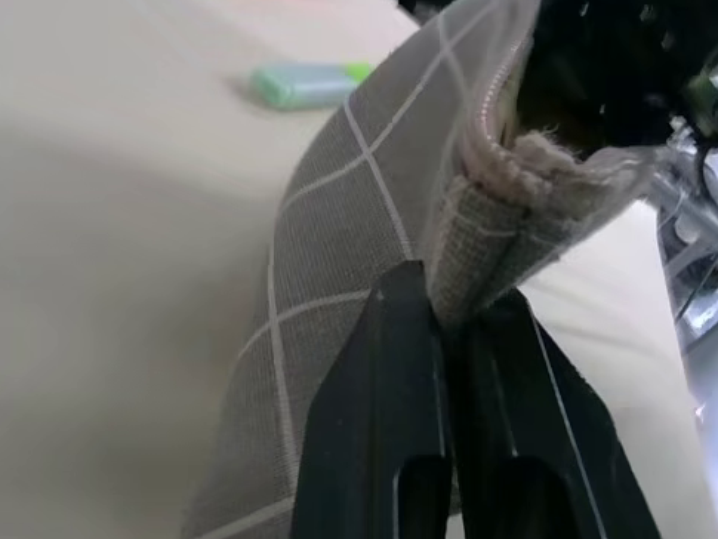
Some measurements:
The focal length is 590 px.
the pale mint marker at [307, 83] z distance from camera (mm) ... 309
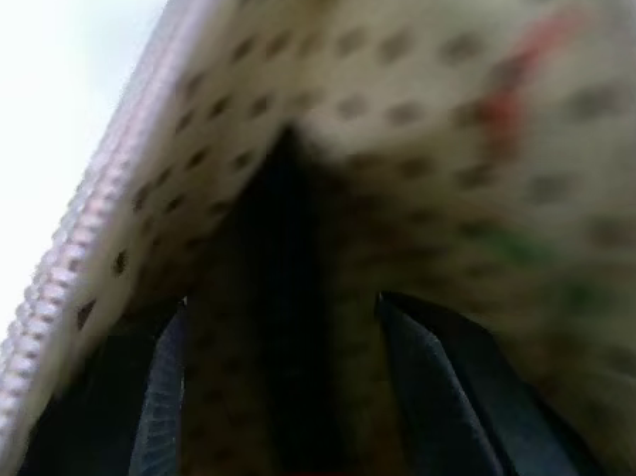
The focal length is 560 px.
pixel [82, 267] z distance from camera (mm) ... 64
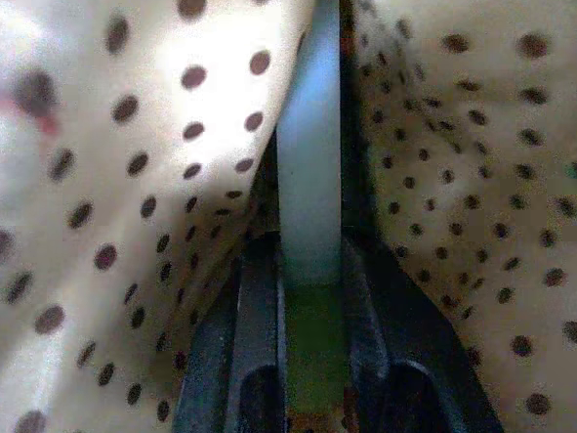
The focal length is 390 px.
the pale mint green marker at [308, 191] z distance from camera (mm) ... 83
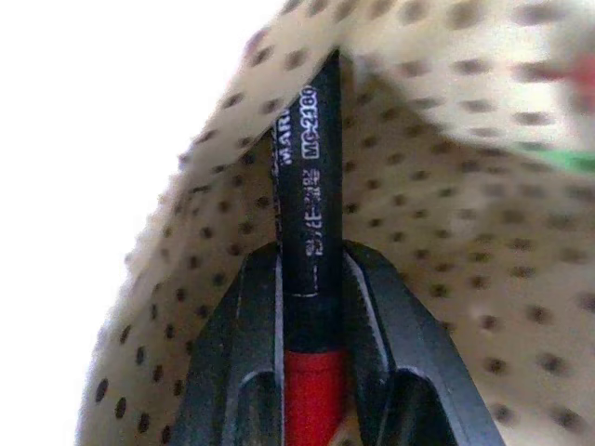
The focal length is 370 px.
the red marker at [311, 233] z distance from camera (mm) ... 84
